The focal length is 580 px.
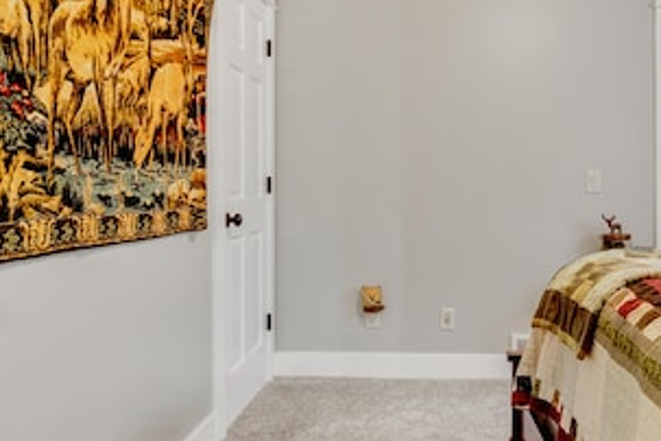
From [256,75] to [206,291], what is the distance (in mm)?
1189

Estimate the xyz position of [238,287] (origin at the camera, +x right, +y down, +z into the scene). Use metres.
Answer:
(-0.40, 0.30, 2.76)

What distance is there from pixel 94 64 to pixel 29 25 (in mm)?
240

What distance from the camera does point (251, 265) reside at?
116 inches

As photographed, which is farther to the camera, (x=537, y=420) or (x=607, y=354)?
(x=537, y=420)

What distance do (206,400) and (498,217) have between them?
174 cm

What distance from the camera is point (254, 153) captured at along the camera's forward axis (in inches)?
117

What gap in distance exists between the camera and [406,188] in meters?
3.17

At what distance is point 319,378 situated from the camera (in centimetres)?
322

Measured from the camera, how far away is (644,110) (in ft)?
9.66

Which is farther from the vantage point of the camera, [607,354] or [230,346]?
[230,346]

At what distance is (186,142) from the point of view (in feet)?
6.92

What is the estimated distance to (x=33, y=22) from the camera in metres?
1.35

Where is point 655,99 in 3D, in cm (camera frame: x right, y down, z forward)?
(175, -65, 292)

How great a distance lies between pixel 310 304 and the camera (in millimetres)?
3279

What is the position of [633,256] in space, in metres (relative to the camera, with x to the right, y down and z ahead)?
(0.86, 0.10, 1.55)

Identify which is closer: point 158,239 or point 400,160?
point 158,239

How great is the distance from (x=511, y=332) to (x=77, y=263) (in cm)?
230

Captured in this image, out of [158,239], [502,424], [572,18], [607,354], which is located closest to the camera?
[607,354]

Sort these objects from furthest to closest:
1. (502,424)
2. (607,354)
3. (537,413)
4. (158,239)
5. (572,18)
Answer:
1. (572,18)
2. (502,424)
3. (158,239)
4. (537,413)
5. (607,354)

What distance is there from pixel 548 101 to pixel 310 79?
131 centimetres

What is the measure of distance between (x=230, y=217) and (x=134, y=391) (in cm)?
95

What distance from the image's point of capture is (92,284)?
5.29ft
